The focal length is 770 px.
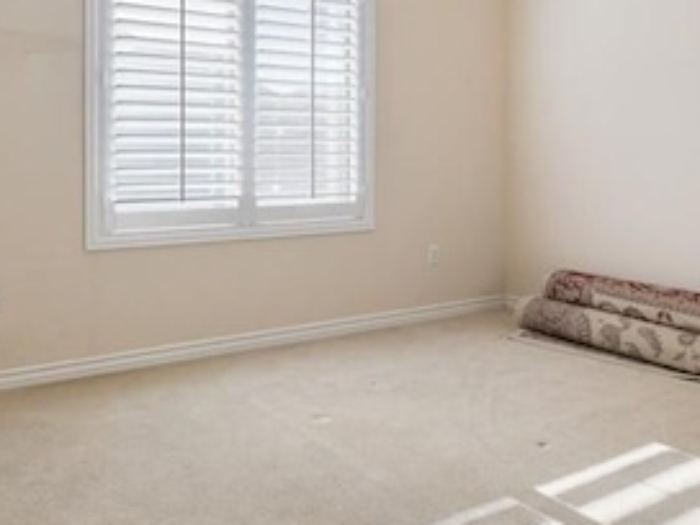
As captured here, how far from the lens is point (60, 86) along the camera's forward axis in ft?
11.6

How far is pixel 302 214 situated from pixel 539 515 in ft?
8.01

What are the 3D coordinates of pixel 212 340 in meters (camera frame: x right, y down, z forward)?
(-0.71, 0.39, 4.12)

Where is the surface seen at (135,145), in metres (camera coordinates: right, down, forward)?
(-1.04, -0.58, 3.77)

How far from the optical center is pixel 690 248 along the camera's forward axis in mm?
4106

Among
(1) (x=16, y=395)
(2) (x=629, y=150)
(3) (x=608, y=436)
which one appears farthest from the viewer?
(2) (x=629, y=150)

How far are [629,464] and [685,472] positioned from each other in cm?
18

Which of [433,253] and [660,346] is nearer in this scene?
[660,346]

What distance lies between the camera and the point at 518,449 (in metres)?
2.82

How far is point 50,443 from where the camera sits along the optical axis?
2.94 m

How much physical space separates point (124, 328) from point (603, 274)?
2726 mm

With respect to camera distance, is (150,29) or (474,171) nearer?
(150,29)

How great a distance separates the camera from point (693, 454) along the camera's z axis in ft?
9.07

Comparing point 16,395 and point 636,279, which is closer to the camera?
point 16,395

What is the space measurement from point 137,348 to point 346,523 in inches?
76.5

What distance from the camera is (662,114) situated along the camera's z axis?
13.7ft

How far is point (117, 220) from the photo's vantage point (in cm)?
378

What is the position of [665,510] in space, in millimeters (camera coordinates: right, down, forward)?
(937, 725, 2334)

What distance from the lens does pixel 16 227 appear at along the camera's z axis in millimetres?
3531

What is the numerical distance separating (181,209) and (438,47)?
1972 millimetres

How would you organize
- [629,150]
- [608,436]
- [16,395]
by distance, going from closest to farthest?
[608,436] < [16,395] < [629,150]

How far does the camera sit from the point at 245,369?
389cm

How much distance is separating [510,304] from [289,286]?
1.70 meters
